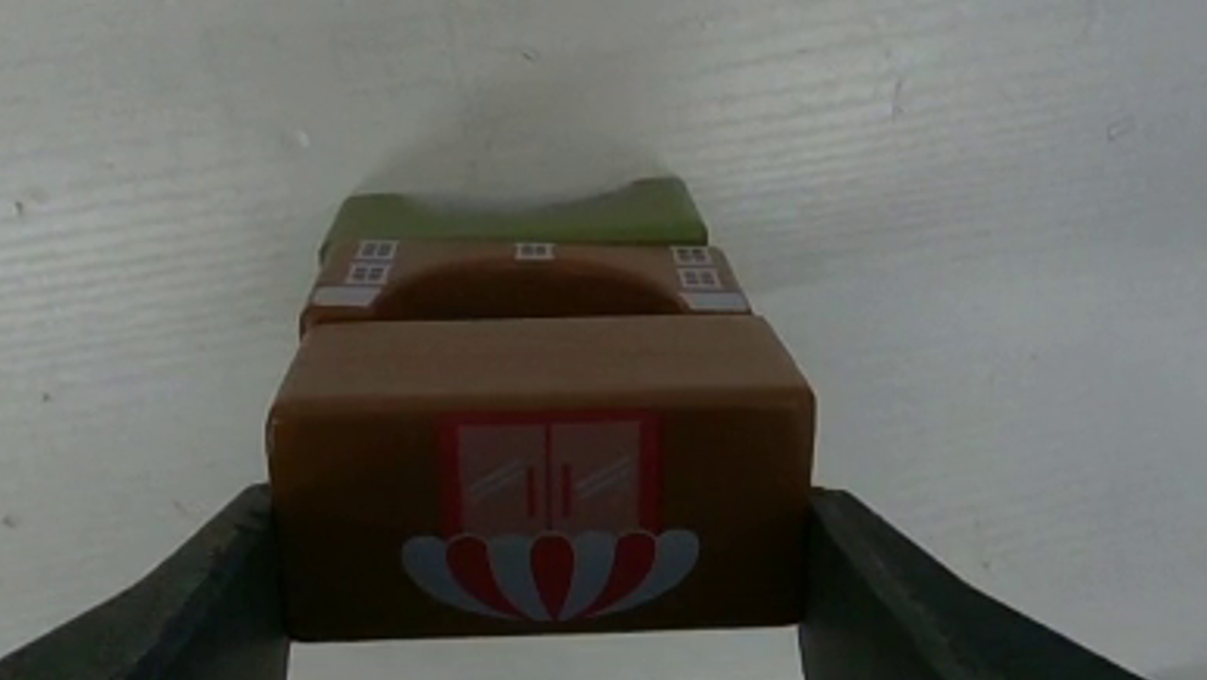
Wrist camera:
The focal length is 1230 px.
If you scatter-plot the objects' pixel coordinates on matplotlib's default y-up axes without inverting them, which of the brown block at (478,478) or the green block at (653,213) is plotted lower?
the green block
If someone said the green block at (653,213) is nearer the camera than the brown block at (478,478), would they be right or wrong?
wrong
